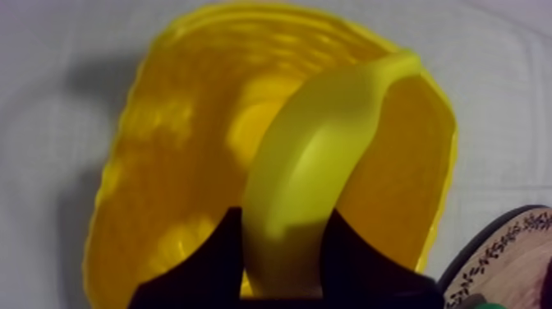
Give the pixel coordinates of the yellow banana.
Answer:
(316,181)

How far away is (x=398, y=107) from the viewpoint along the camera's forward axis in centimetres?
20.6

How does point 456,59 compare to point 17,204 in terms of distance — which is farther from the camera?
point 456,59

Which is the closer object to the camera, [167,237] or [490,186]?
[167,237]

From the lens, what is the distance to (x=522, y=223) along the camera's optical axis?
0.916 feet

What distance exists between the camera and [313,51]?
0.725 ft

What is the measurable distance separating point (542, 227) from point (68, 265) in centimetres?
53.3

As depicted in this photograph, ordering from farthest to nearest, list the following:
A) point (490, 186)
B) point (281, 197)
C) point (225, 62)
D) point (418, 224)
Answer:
point (490, 186)
point (225, 62)
point (418, 224)
point (281, 197)

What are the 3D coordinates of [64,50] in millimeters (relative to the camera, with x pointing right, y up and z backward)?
(-217, 109, -260)

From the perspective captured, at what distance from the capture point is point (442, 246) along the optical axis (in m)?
0.285

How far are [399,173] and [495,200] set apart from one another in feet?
0.623

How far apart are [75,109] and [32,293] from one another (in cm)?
20.6

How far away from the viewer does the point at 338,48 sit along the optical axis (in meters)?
0.204

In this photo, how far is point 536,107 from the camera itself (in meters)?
0.305

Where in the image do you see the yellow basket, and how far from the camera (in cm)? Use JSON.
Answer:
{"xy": [148, 172], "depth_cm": 20.6}

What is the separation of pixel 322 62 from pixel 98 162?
0.212 meters

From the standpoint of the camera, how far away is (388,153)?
0.215 m

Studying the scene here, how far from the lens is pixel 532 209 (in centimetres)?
28.1

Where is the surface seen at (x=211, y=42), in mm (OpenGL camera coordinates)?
(-42, 76, -198)
